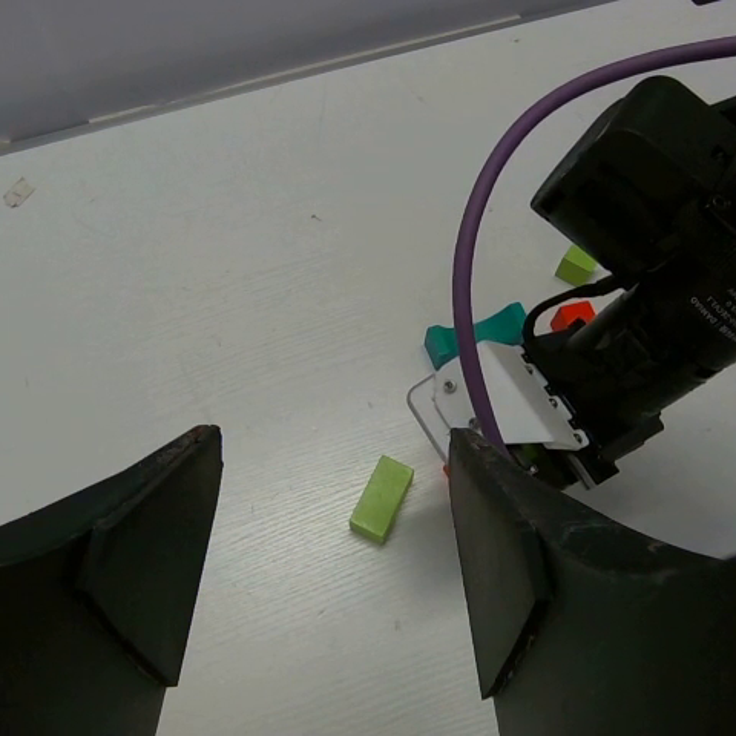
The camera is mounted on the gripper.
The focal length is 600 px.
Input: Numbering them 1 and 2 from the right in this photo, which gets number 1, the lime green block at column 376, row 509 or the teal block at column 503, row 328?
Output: The teal block
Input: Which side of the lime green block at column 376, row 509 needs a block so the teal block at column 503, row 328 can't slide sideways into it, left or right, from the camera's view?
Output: Right
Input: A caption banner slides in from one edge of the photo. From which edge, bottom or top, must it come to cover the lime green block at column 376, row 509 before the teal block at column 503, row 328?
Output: Bottom
